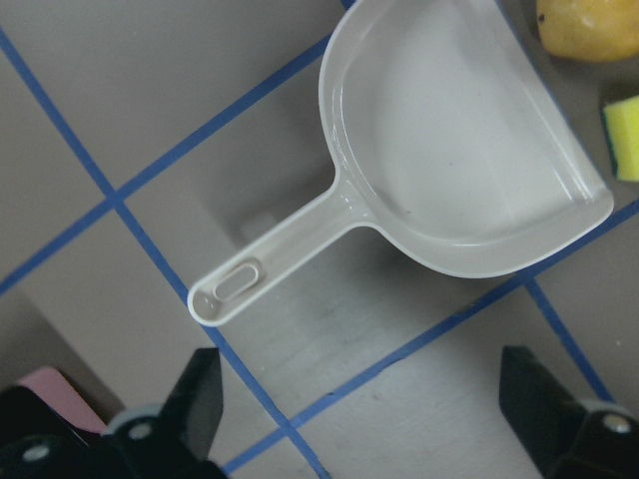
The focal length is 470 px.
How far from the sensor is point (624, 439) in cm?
9.5

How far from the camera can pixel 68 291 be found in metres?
0.395

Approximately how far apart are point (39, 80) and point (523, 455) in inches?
19.98

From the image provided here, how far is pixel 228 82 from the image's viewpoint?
14.16 inches

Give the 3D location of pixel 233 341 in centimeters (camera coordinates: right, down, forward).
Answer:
(-8.0, 8.8, 39.7)

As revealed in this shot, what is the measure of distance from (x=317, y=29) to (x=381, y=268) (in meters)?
0.192

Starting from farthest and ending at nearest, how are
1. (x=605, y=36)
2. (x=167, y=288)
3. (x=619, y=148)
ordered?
1. (x=167, y=288)
2. (x=619, y=148)
3. (x=605, y=36)

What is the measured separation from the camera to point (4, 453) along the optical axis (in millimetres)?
92

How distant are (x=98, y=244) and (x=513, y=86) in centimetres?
35.2

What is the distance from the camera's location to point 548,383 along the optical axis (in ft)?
0.387

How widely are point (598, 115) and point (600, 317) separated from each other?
0.531ft

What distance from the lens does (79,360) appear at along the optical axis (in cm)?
40.6

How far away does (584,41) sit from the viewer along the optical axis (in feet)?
1.012

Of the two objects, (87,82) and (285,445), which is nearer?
(87,82)

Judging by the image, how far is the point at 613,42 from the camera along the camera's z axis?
0.306 m

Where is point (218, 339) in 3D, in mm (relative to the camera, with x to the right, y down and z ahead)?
(-93, 87, 397)

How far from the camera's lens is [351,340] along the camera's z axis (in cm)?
39.3

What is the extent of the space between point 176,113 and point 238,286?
0.155 meters

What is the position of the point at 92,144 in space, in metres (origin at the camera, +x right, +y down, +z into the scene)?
(-0.188, -0.075, 0.372)

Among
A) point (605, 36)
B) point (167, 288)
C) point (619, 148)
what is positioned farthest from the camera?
point (167, 288)

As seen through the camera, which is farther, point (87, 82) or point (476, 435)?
point (476, 435)

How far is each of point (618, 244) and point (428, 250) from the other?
15.1 cm

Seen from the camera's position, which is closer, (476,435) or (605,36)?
(605,36)
